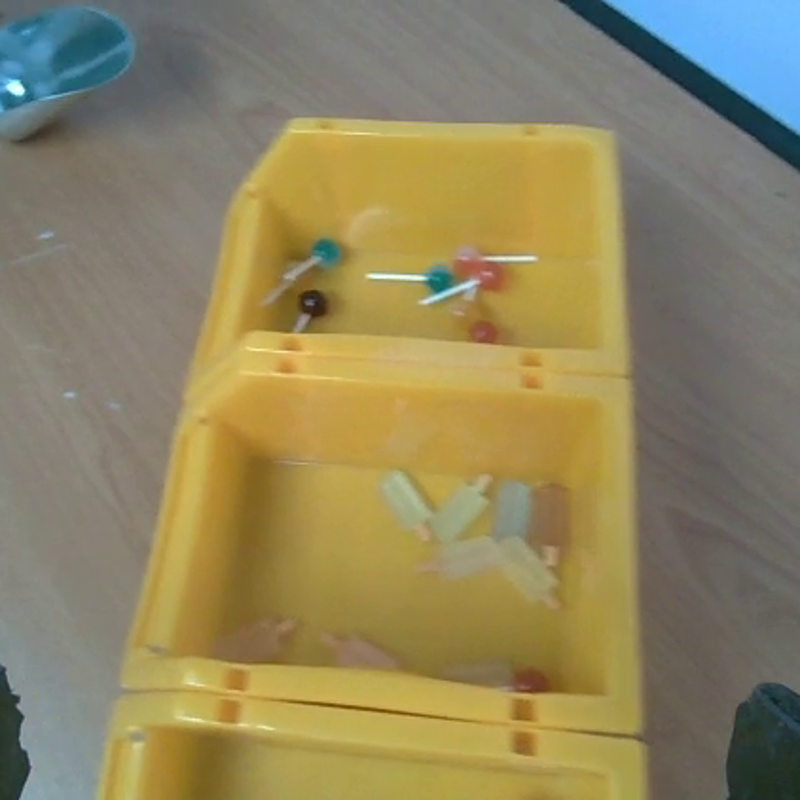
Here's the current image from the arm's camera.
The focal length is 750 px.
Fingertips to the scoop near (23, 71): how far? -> 449 mm
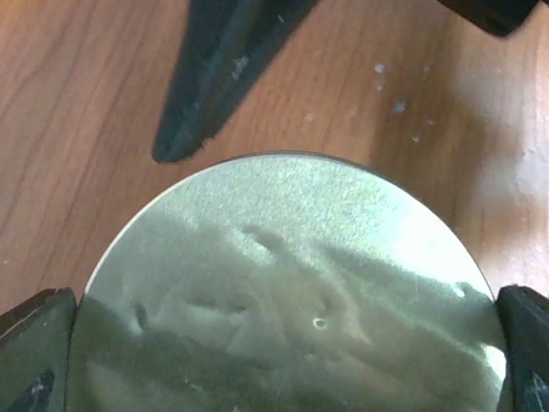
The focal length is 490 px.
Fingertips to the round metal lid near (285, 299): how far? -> 8 mm
